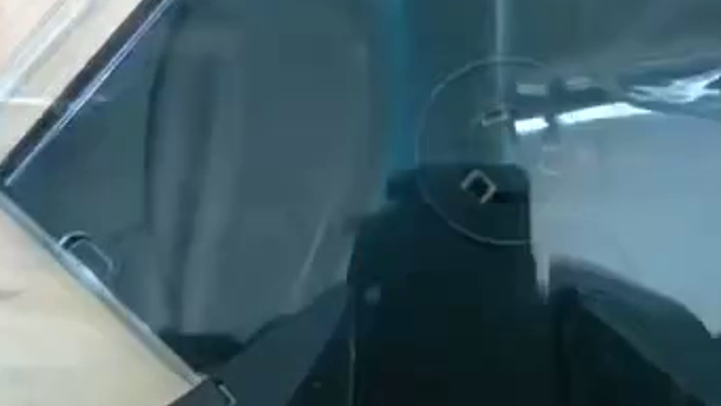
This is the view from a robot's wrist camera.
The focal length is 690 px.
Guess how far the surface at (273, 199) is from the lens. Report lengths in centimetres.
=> The camera is 12.5 centimetres from the surface at (273, 199).
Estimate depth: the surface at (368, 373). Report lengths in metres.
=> Estimated at 0.115 metres.
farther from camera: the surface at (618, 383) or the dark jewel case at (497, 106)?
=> It's the dark jewel case at (497, 106).
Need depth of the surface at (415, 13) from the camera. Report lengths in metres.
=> Estimated at 0.125 metres.
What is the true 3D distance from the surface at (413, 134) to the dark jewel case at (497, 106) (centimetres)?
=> Looks like 1.6 centimetres.
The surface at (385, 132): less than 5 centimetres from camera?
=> no
